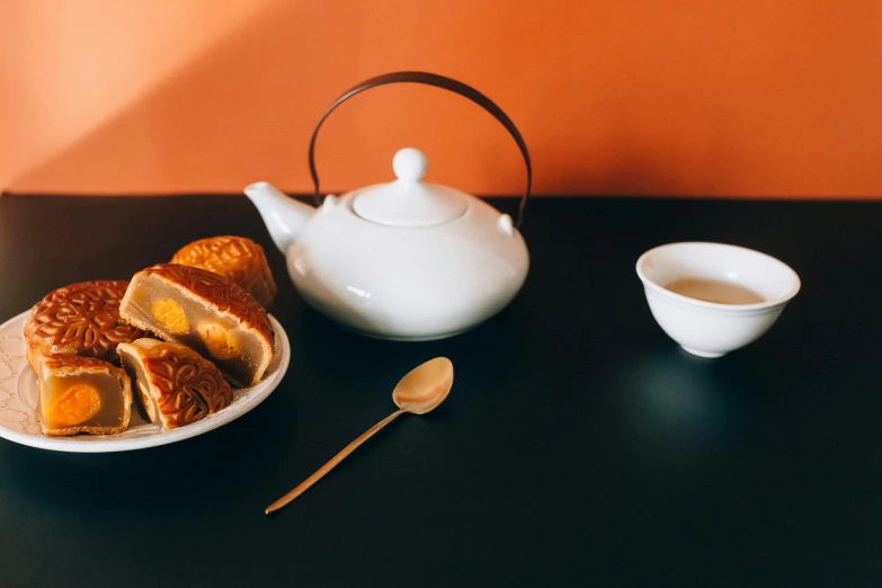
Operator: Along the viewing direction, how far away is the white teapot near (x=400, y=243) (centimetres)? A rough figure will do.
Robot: That's 62 centimetres.
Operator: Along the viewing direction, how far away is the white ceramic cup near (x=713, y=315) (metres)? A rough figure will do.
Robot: Approximately 0.60 metres.
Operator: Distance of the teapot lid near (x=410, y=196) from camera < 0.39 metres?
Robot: no
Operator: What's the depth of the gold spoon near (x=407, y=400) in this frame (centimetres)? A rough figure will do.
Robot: Roughly 59 centimetres from the viewpoint.
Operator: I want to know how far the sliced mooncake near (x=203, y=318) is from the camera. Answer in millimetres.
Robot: 568 millimetres or so.
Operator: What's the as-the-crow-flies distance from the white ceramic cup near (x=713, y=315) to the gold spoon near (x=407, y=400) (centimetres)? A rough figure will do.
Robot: Looks like 18 centimetres.
